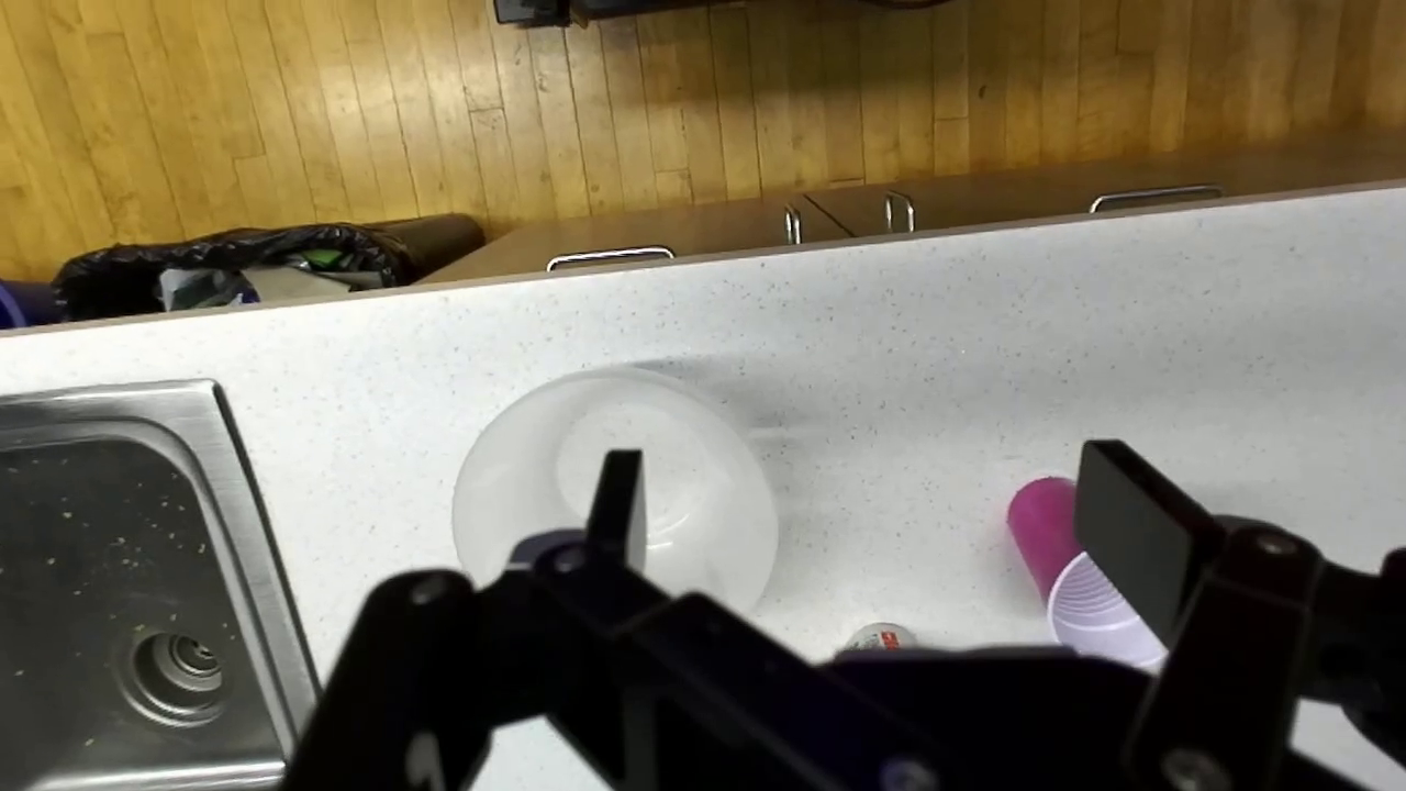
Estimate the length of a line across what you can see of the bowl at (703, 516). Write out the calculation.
Real span ~ 20.6 cm
Opposite edges: (464, 462), (774, 501)
Span in the image = sqrt((774 - 464)**2 + (501 - 462)**2) = 312 px
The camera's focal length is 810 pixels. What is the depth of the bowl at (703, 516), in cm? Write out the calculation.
Distance from the camera = focal length * real span / span in the image = 810 * 20.6 / 312 = 53.5 cm
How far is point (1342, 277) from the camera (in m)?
0.52
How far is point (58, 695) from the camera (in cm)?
78.2
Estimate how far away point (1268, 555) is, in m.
0.12
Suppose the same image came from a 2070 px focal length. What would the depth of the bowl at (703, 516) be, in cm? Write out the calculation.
Distance from the camera = focal length * real span / span in the image = 2070 * 20.6 / 312 = 136.7 cm
